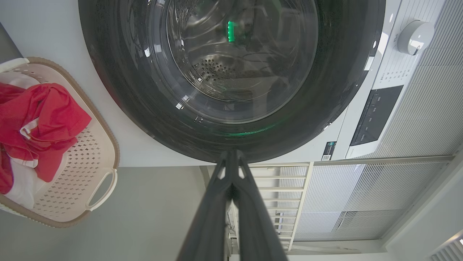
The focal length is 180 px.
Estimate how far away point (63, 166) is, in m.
0.42
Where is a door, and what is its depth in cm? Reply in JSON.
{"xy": [336, 90], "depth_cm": 32.2}
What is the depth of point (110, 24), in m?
0.28
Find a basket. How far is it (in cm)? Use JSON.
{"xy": [98, 188], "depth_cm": 40.8}
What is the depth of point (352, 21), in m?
0.27
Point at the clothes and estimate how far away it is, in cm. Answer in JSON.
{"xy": [43, 123], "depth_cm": 28.4}
